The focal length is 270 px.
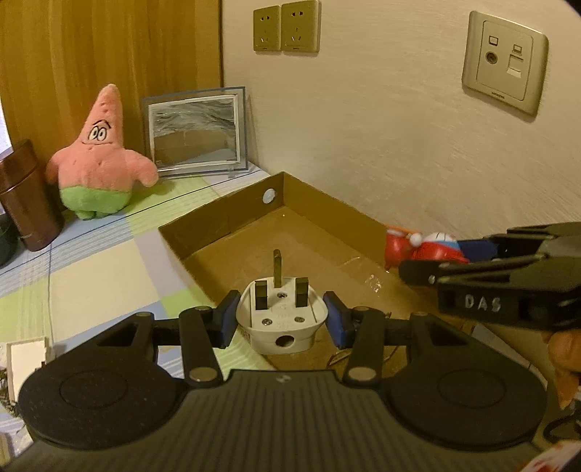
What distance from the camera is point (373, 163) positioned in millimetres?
341

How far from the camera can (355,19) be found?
0.26 m

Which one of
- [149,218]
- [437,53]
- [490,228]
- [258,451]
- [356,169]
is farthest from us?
[149,218]

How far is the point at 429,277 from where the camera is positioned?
0.16m

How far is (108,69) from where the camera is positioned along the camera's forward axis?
379mm

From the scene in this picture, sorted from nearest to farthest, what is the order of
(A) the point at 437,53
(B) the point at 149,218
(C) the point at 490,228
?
(A) the point at 437,53 → (C) the point at 490,228 → (B) the point at 149,218

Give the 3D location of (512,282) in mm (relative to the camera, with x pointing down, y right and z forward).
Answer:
(23, 99, 84)

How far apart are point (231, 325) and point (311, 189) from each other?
0.30m

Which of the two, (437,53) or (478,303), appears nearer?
(478,303)

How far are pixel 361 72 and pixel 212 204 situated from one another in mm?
259

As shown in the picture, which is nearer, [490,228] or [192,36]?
[490,228]

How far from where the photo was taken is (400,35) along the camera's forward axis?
0.23 metres

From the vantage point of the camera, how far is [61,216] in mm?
411

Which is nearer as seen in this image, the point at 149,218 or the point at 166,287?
the point at 166,287

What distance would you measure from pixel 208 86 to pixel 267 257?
1.421 ft

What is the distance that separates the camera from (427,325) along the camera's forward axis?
81 millimetres

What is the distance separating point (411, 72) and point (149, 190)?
49.3cm

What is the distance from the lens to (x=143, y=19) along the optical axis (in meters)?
0.36

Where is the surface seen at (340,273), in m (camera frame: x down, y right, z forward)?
(0.054, 0.073, 0.339)

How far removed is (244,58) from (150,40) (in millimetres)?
205

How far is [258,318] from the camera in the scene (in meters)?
0.13

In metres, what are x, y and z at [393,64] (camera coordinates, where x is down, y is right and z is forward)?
(-0.191, 0.128, 0.252)

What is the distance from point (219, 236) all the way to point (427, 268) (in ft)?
0.95
